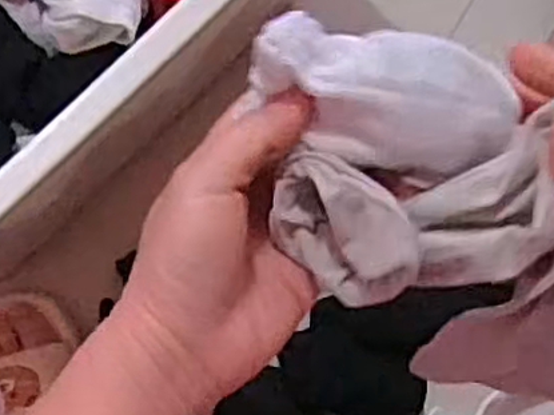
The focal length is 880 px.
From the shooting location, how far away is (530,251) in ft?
1.10

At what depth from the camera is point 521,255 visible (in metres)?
0.34

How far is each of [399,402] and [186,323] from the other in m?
0.40

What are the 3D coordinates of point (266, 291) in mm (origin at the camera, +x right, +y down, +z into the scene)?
(-6, 35, 358)

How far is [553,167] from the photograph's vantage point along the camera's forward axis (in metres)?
0.34

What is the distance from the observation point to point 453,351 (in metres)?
0.41

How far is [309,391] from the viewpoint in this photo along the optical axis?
69.0cm

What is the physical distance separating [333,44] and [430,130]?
49 millimetres

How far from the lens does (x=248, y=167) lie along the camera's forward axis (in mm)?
338

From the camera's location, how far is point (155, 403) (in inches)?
12.31

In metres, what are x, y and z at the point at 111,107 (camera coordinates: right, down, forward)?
(-0.092, -0.054, 0.482)

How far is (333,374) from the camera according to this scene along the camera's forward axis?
0.69 meters

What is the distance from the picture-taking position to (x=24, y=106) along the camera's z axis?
23.17 inches

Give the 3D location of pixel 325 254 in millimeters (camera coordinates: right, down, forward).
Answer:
(18, 19, 358)
